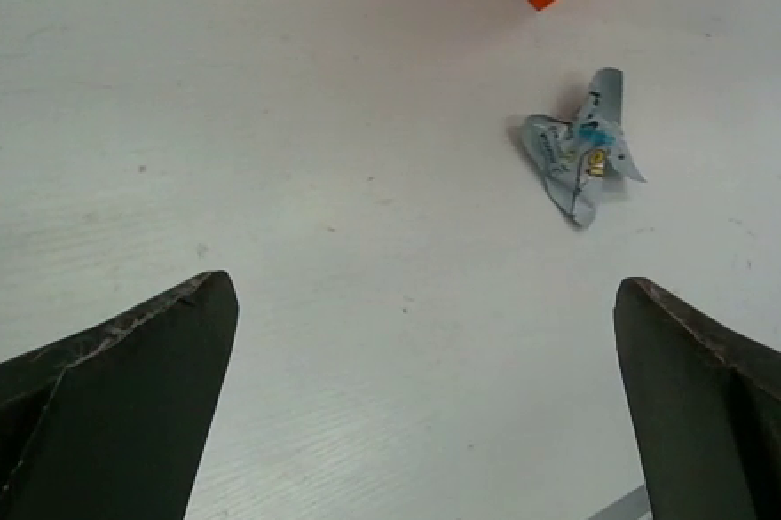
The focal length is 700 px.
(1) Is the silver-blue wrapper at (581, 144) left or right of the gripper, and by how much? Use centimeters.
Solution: right by 9.1 cm
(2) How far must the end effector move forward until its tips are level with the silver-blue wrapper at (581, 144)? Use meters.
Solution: about 0.239 m
